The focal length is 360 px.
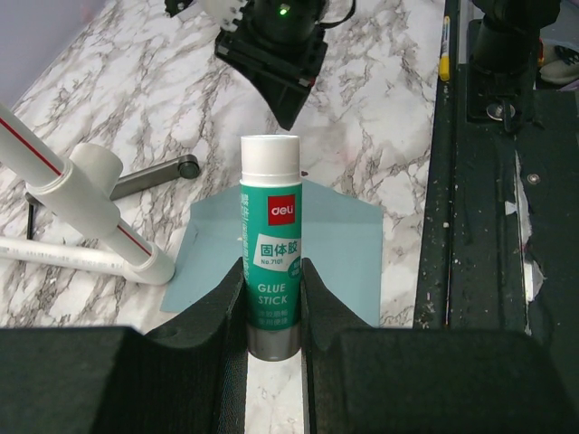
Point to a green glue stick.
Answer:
[270, 226]

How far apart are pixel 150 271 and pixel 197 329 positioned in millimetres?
292

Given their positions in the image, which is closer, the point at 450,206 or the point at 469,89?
the point at 450,206

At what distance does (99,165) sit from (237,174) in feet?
0.636

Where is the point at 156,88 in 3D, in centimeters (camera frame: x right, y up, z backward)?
(-22.1, 21.7, -57.5)

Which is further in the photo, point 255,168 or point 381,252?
point 381,252

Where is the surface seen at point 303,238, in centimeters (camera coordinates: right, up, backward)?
(1.2, -1.8, -37.9)

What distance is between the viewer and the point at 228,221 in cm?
40.7

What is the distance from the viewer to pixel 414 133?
1.397 feet

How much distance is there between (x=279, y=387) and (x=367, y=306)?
10.6 cm

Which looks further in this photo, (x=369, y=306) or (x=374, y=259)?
(x=374, y=259)

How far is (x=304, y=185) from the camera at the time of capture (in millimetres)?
414

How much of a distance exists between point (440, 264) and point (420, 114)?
201mm

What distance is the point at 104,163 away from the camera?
269 mm

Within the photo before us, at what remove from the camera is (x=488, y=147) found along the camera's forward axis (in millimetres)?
396

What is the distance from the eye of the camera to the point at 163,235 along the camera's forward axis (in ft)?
1.359

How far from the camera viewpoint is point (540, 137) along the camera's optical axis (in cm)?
38.8

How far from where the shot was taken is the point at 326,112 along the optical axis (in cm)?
47.3
